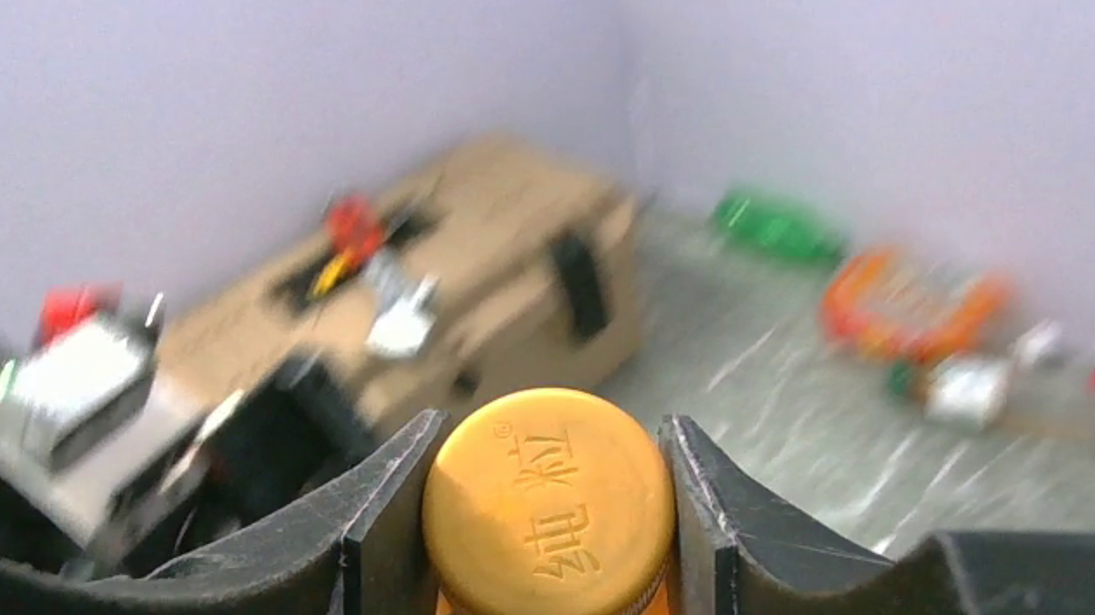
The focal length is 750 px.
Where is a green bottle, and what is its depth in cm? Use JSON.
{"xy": [763, 219], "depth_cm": 86.5}
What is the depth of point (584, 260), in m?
0.654
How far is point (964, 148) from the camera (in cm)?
66.4
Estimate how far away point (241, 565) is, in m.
0.075
